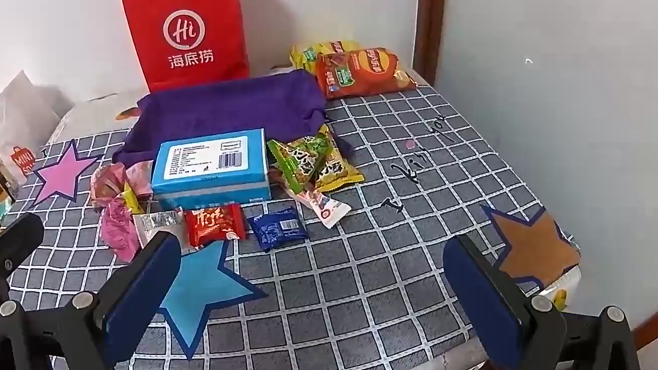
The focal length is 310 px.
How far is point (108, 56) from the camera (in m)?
0.623
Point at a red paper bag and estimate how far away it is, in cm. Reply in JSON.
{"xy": [184, 13], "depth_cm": 51.4}
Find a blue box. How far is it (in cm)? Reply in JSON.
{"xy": [209, 170], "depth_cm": 37.4}
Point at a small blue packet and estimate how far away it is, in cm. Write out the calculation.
Location: (279, 227)
Endpoints: (255, 234), (300, 221)
Apparent span = √((300 − 255)² + (234 − 221)²) = 47 px
True span ≈ 5.7 cm
Depth = focal length × true span ÷ apparent span = 310 × 5.7 ÷ 47 = 37.6 cm
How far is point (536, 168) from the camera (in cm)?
50.1
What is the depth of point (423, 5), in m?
0.721
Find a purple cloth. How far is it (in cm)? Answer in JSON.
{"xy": [282, 105], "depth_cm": 57.7}
